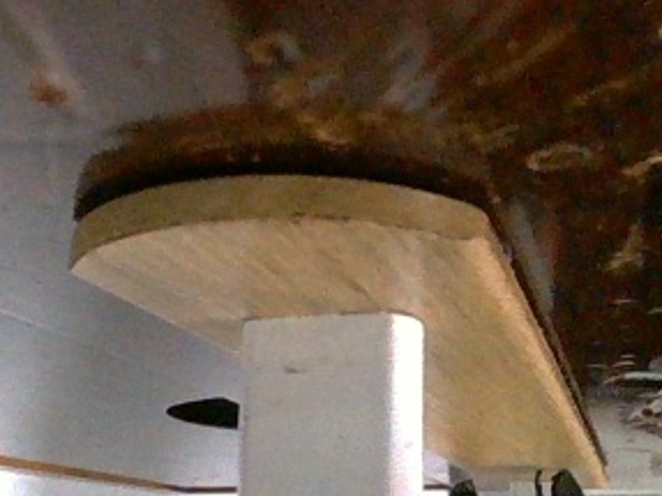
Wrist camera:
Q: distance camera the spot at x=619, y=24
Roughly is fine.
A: about 4 centimetres
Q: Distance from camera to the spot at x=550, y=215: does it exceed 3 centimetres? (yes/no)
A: yes
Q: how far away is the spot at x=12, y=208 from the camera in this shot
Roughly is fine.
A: about 6 centimetres
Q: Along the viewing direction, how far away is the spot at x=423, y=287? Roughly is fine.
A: about 6 centimetres
